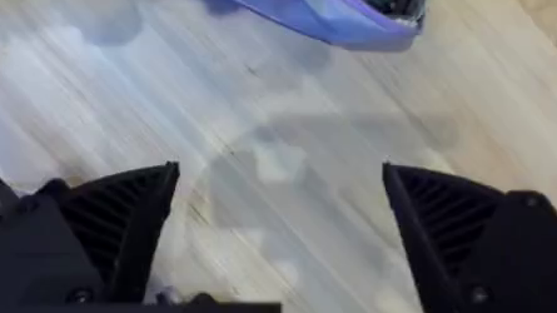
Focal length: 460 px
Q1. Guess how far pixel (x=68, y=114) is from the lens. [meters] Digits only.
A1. 0.416

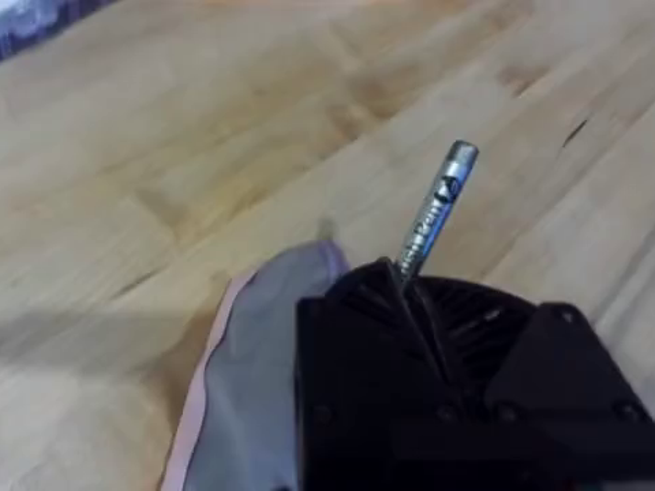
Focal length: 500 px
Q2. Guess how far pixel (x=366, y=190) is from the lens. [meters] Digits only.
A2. 0.353

